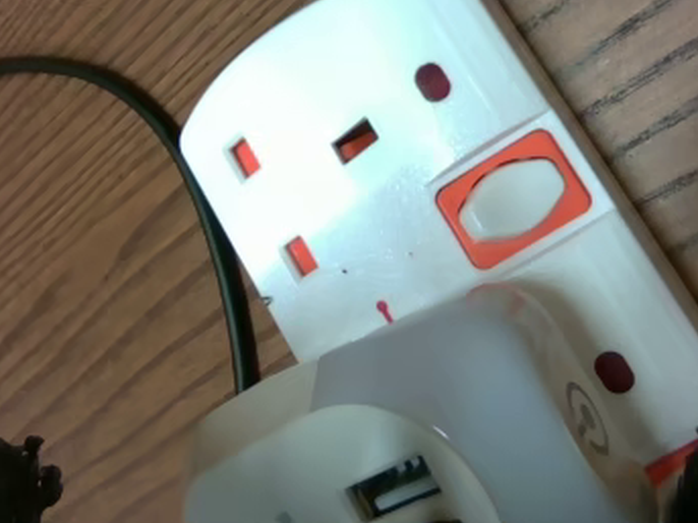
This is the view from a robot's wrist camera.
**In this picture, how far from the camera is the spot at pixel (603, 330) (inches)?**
4.0

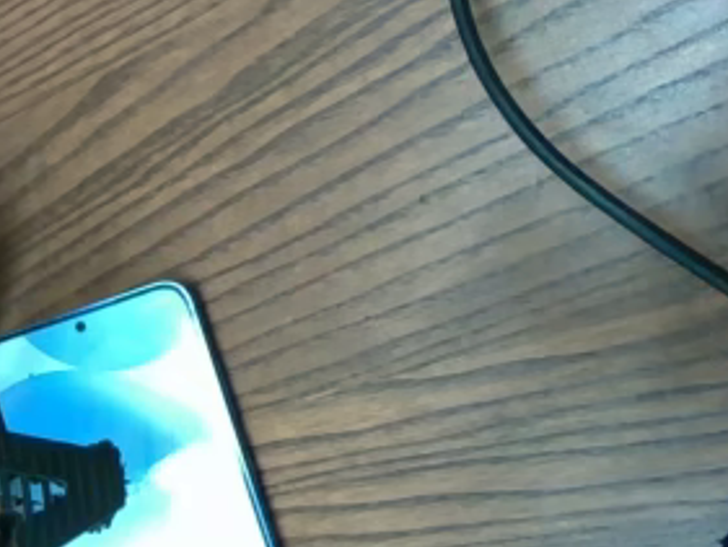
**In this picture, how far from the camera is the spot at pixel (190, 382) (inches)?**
10.5

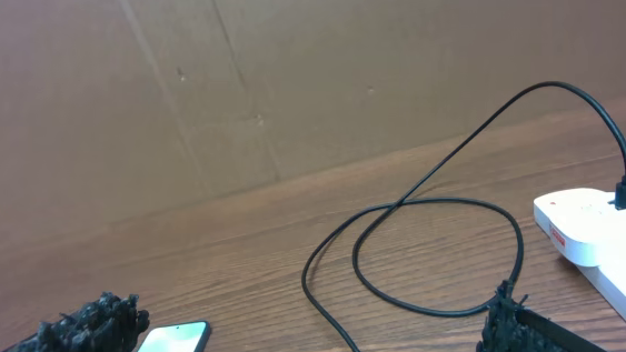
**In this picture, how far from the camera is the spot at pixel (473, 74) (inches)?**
21.9

